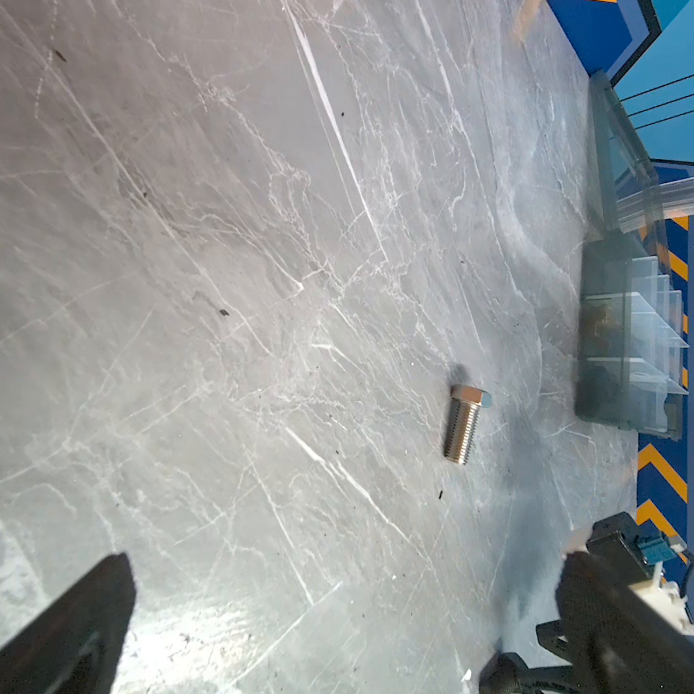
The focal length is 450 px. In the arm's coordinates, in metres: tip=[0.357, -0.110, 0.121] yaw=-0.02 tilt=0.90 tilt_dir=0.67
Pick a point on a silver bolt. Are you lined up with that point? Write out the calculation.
Silver bolt: pixel (464, 424)
Spot straight below the gripper: (144, 479)
Offset right in the image ≈ 0.210 m
Offset up in the image ≈ -0.001 m
Image right, in the arm's axes = (cos(yaw), sin(yaw)) = (cos(-0.02), sin(-0.02)) = (1.000, -0.020)
Image up, in the arm's axes = (-sin(yaw), cos(yaw)) = (0.020, 1.000)
Move = offset right * image right + offset up * image up = 0.210 * (1.000, -0.020) + (-0.001) * (0.020, 1.000) = (0.210, -0.005) m
Goal = tip + move = (0.357, -0.110) + (0.210, -0.005) = (0.567, -0.115) m
Distance to move = sqrt(0.210^2 + (-0.005)^2) = 0.210 m
Lined up (within 0.02 m)? 0.210 >= 0.02, so no
